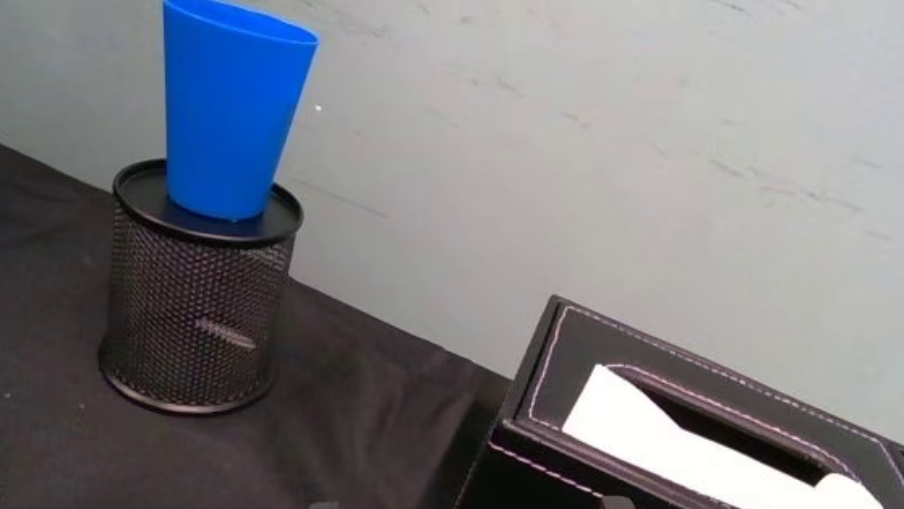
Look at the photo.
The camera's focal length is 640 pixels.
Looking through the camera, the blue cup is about 9.5 inches away.
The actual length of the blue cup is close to 3.7 inches.
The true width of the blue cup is 2.0 inches.
